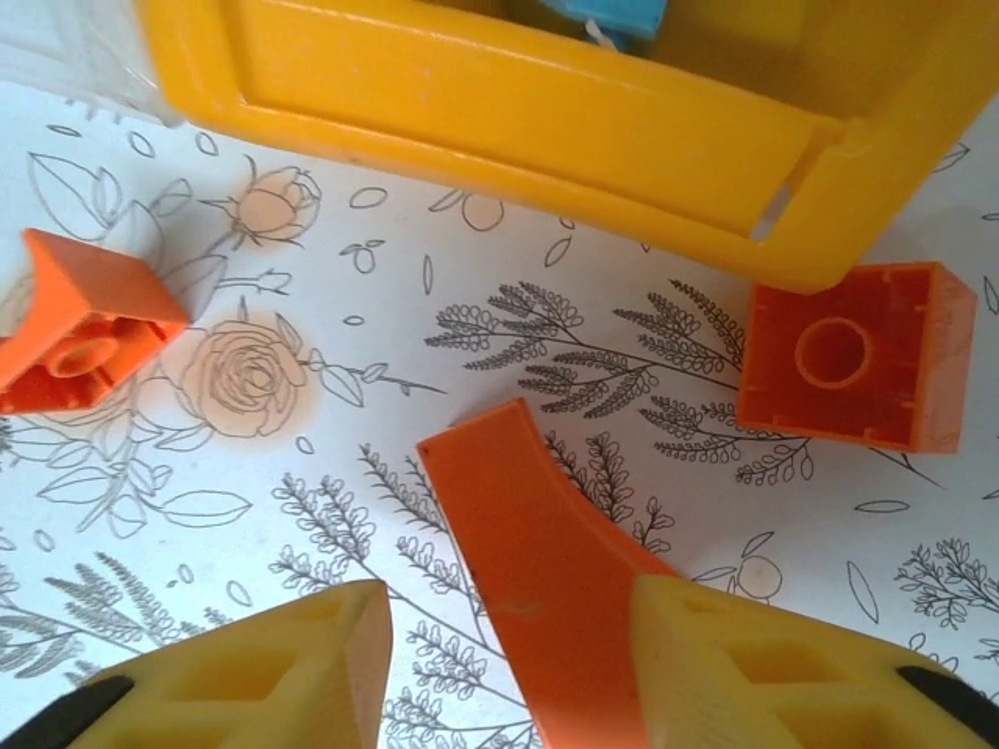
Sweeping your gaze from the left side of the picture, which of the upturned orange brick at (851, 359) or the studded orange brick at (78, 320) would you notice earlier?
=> the studded orange brick
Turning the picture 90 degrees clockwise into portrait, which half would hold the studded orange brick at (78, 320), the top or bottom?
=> top
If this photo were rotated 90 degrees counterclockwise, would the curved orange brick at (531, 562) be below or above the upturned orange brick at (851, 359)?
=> below
